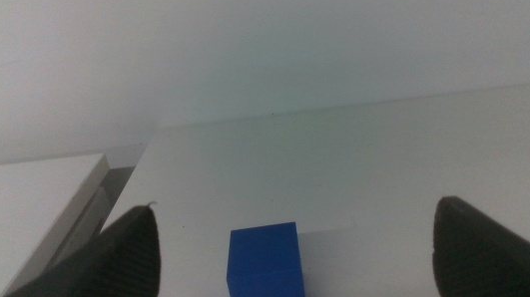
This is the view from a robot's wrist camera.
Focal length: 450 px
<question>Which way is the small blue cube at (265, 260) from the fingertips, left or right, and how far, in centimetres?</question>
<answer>1.5 to the left</answer>
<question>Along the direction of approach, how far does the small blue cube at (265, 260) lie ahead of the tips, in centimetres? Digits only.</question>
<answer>15.3</answer>
